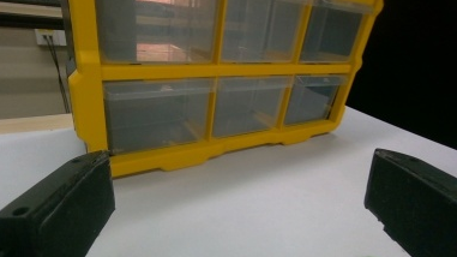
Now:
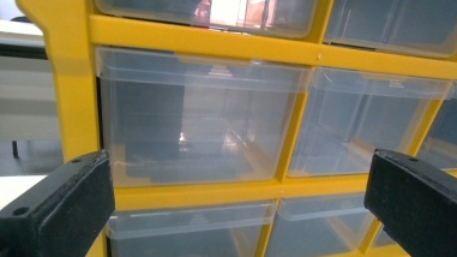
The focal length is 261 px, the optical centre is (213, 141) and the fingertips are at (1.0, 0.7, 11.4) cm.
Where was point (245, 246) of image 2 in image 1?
[196, 127]
